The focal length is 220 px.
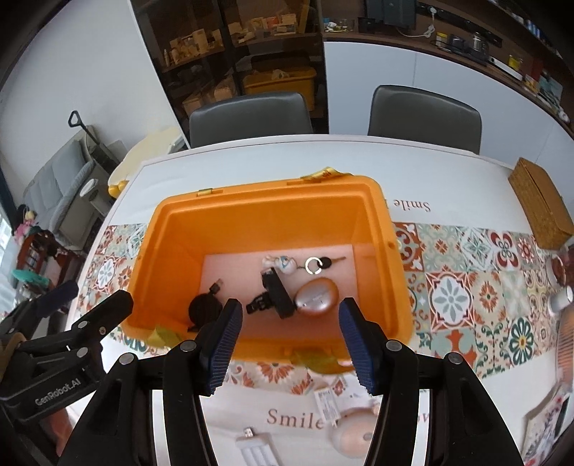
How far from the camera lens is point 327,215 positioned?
0.283m

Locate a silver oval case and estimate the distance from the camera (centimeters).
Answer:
(316, 297), 28.5 centimeters

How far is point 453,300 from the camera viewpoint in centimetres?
28.4

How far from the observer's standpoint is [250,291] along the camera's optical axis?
0.332 m

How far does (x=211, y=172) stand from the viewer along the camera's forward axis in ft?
1.716

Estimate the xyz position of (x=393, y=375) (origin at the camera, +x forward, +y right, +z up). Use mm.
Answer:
(61, 35, -44)

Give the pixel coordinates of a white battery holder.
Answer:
(256, 449)

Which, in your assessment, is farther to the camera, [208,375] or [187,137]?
[187,137]

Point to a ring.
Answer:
[319,265]

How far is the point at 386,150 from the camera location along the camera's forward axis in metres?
0.489

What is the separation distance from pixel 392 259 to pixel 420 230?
232 mm

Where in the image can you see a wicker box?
[541, 204]

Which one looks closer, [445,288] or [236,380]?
[236,380]

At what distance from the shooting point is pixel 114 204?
0.545 meters

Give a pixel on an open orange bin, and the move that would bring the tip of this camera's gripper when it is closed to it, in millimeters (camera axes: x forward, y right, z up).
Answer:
(390, 287), offset (48, 86, 1)

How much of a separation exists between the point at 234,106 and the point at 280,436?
754 mm

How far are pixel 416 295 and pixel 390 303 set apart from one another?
17.2 cm

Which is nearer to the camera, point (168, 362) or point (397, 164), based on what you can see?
point (168, 362)

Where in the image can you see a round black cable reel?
(204, 308)

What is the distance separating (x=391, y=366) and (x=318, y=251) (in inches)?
11.13

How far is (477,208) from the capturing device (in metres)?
0.365

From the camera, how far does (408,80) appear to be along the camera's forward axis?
653 mm

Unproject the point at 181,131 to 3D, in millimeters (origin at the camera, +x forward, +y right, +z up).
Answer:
(1089, -658, 700)
